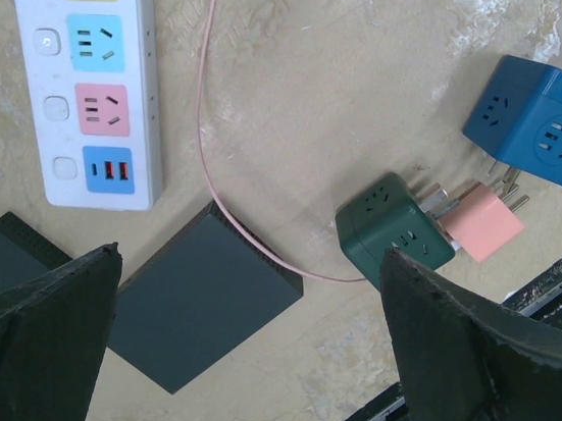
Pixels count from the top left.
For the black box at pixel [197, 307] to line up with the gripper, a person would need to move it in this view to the right.
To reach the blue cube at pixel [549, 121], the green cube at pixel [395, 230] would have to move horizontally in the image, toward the right.
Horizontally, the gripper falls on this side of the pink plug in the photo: left
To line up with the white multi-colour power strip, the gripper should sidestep left.
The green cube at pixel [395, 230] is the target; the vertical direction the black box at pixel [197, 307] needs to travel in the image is up.
